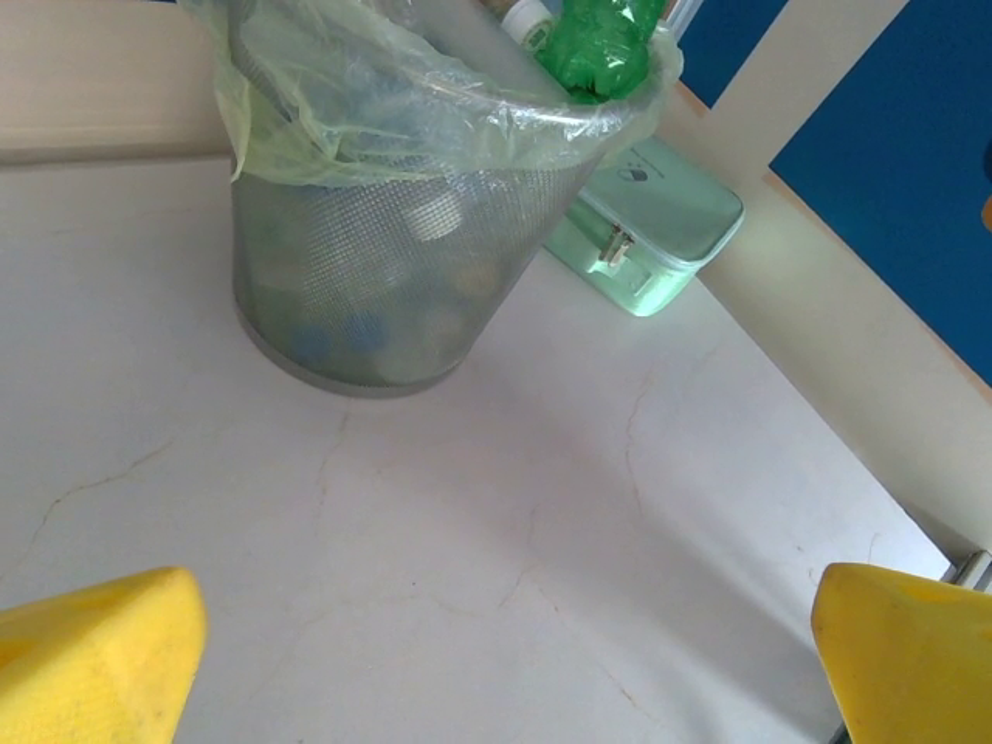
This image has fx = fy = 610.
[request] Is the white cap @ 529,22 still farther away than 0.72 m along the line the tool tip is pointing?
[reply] nope
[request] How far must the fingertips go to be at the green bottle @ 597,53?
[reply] My estimate: 0.342 m.
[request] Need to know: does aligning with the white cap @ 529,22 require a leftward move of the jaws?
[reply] nope
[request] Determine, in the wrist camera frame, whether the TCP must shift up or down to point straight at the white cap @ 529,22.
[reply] Up in the wrist-cam view.
